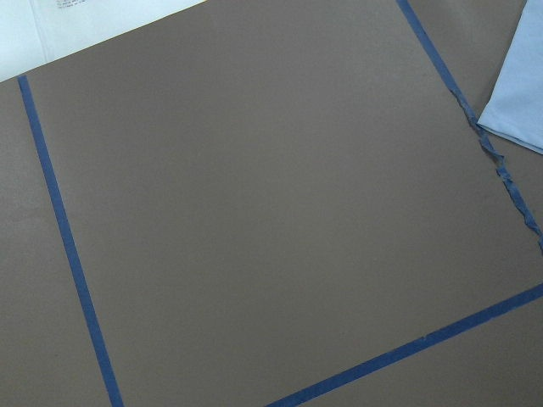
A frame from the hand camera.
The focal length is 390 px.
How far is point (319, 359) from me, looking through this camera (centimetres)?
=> 34.5 cm
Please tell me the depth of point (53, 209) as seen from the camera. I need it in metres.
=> 0.388 m
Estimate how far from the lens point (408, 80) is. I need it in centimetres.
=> 39.9 cm
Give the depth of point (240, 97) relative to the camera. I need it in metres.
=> 0.404 m
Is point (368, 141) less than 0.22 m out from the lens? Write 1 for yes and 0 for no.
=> 0
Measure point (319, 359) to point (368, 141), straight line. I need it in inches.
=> 8.2 in
